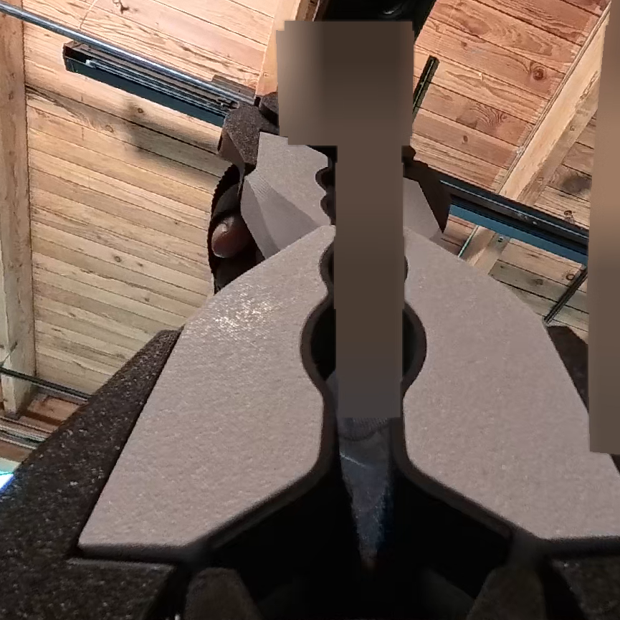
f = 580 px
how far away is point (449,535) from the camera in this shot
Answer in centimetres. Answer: roughly 7.0 centimetres
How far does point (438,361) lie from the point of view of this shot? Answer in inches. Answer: roughly 3.4 inches
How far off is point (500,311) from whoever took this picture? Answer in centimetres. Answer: roughly 9.5 centimetres
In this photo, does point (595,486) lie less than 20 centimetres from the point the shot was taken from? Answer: yes
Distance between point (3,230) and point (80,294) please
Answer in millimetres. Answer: roughly 716 millimetres
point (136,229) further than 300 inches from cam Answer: no
